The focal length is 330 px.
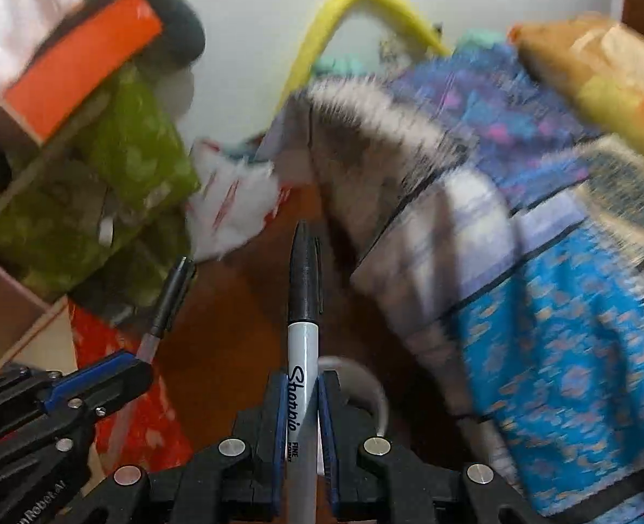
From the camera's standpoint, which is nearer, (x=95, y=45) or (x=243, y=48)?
(x=95, y=45)

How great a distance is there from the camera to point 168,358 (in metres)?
0.771

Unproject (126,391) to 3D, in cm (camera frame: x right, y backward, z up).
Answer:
(-9.2, -13.0, -5.9)

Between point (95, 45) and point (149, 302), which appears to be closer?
point (95, 45)

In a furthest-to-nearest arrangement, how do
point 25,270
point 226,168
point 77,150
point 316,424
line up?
point 226,168 > point 25,270 > point 77,150 > point 316,424

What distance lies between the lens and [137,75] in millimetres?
433

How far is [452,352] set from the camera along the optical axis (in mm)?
326

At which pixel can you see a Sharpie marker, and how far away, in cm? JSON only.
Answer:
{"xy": [301, 376], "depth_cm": 11.4}

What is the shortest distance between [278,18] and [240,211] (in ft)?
2.003

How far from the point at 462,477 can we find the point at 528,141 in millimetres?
373

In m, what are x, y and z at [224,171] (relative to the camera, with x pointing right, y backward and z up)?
(-0.238, -0.792, 0.231)

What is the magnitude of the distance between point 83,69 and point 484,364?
0.586 m

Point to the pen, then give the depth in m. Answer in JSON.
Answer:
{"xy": [168, 300], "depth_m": 0.165}

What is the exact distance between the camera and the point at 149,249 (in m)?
0.729

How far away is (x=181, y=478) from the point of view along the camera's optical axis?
0.190ft

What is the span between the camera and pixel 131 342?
0.681 m

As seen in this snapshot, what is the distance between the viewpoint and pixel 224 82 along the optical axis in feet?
2.887

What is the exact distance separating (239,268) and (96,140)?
531 mm

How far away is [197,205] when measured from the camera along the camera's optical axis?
83.3cm
